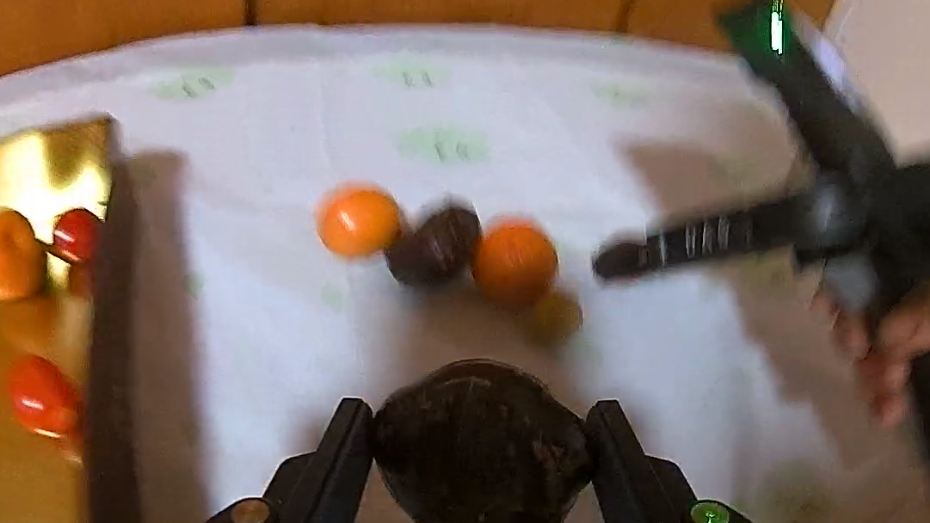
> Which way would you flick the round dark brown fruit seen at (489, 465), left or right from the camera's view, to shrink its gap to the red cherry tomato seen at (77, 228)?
left
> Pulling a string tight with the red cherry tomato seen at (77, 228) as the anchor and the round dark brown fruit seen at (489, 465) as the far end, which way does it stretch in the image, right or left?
right
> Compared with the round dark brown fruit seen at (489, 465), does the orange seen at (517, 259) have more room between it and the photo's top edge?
no
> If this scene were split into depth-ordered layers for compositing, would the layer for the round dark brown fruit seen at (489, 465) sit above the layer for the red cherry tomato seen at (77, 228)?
yes
